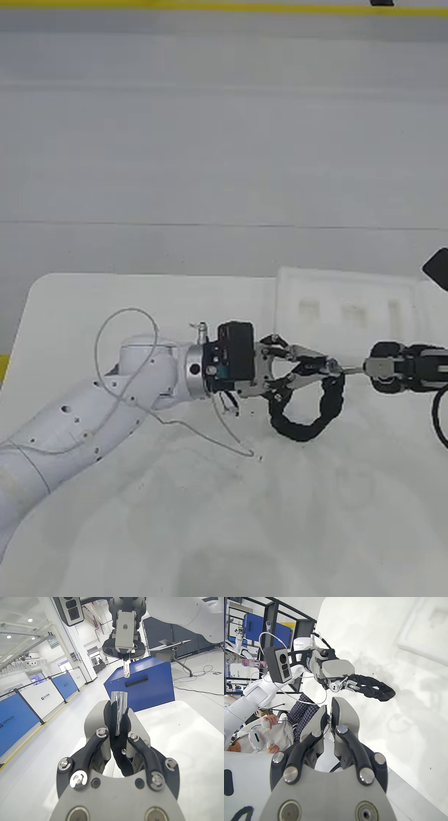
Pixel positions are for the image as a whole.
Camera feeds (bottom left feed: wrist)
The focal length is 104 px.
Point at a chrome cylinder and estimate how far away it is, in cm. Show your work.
Location: (119, 703)
Opposite edges: (118, 735), (119, 691)
Size in pixels = √((119 − 118)² + (735 − 691)²) = 44 px
Real size ≈ 4.9 cm
Distance from the camera = focal length × real size ÷ size in pixels = 104 × 4.9 ÷ 44 = 11.6 cm
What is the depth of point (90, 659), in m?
6.676
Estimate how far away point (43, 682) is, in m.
3.428
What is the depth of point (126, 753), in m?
0.094
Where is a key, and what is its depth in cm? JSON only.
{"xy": [126, 669], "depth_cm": 12.4}
